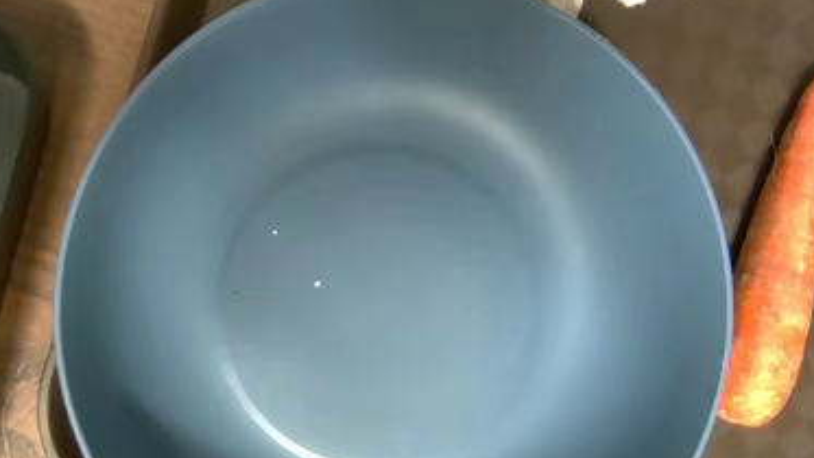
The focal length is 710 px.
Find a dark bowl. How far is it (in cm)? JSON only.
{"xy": [393, 273], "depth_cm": 25.2}
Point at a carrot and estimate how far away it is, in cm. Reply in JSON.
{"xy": [782, 251], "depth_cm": 24.4}
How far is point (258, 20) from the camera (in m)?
0.203
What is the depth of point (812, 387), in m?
0.272
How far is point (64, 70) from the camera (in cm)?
24.1
